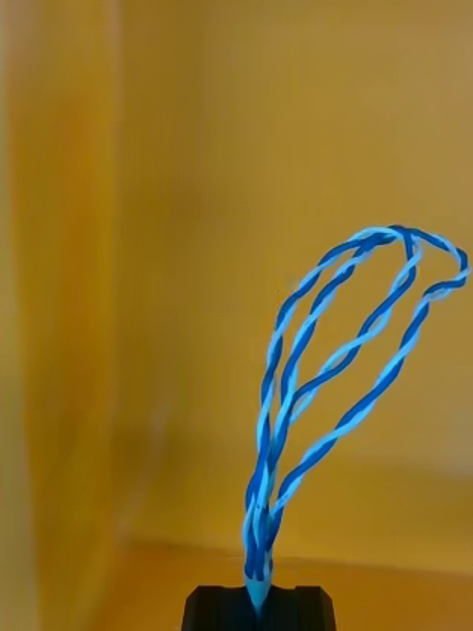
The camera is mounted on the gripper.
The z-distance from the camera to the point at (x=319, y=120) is 0.18 meters.
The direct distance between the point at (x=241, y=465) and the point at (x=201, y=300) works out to 0.07 meters.
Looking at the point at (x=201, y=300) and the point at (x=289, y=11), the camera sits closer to the point at (x=289, y=11).
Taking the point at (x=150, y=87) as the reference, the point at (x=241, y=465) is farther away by 0.04 meters.
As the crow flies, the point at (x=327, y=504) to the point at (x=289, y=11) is 0.17 meters.
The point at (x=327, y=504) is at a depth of 0.23 meters.
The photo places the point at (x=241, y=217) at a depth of 0.19 meters.
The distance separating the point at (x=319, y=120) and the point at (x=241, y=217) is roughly 0.04 meters.
